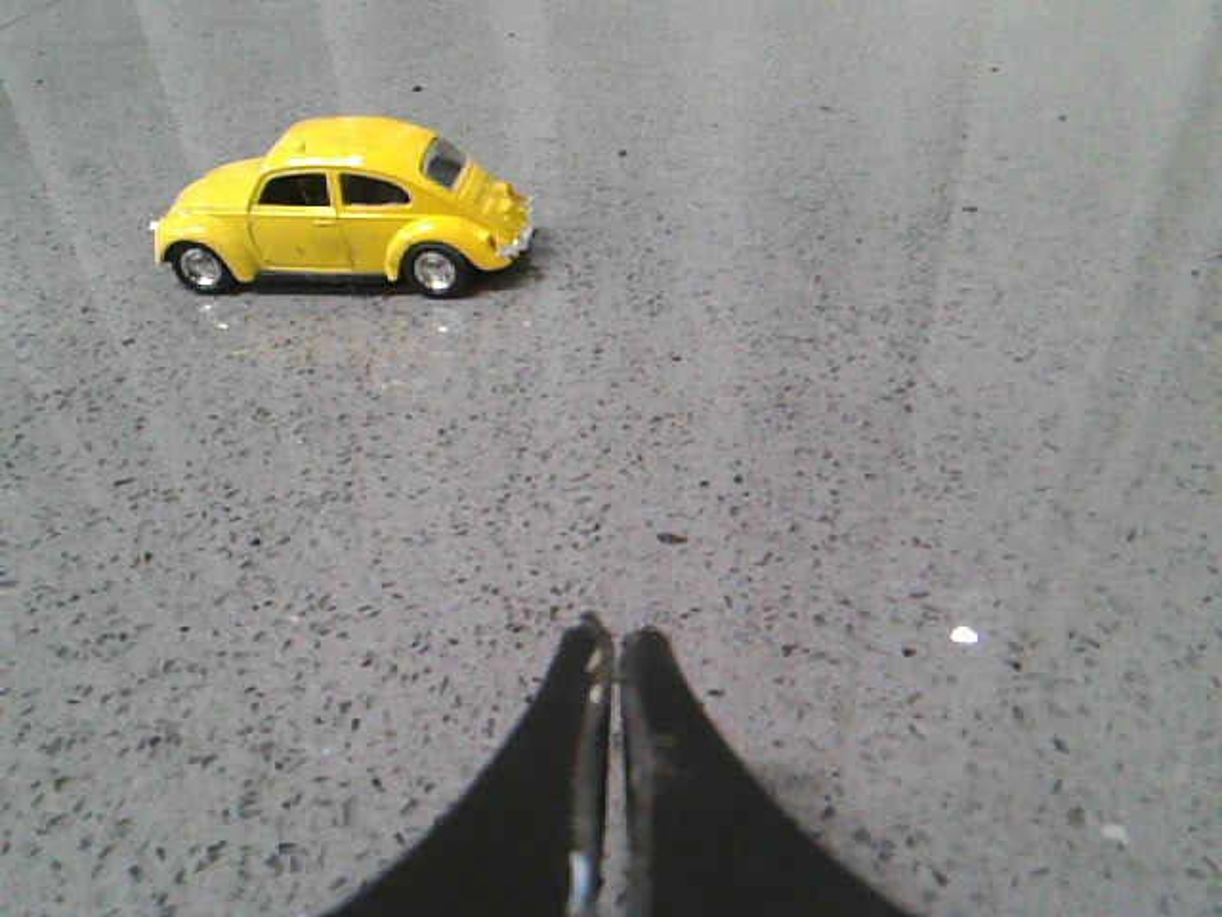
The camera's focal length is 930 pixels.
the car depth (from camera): 25.6 cm
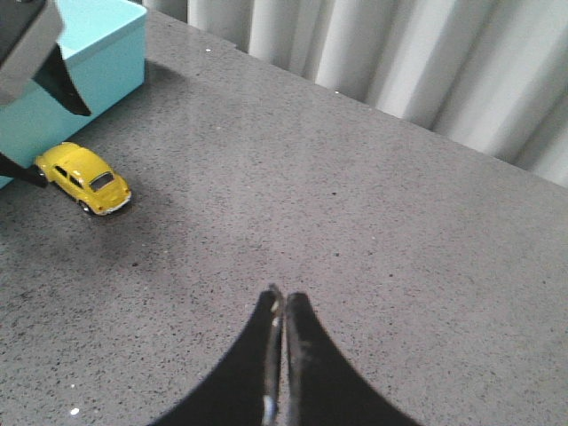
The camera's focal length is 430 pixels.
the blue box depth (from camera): 47.9 cm
